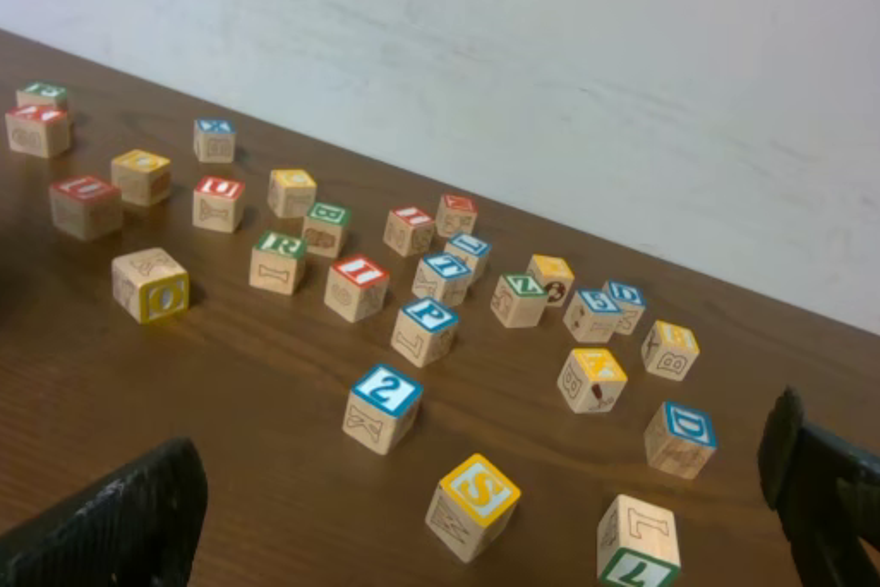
To get the butterfly block at pixel (x=359, y=277) sliding toward the cube at pixel (x=148, y=275), which side of it do I hit, left or right, camera view?
[A] left [B] right
B
In standard image coordinates, is the x value of the cube at pixel (x=148, y=275) less than half the image width?
[A] no [B] yes
B
When laying out callouts, which side of the butterfly block at pixel (x=359, y=277), left or right, is nearer the gripper?
[A] left [B] right
B
